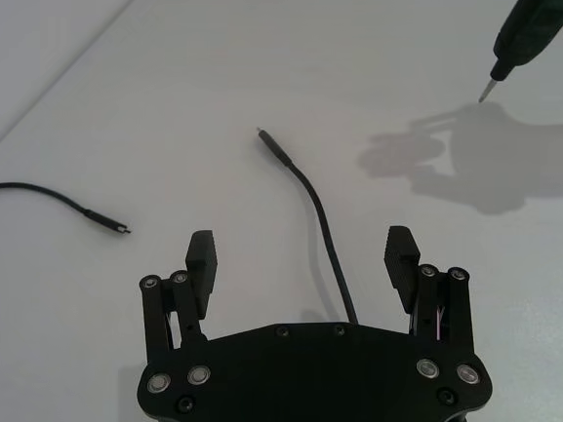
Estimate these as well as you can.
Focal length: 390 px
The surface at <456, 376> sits 0.098 metres from the camera.
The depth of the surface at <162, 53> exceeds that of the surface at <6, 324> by 0.133 metres.
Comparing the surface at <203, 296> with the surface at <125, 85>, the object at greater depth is the surface at <125, 85>.
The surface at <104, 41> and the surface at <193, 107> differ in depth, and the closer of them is the surface at <193, 107>.
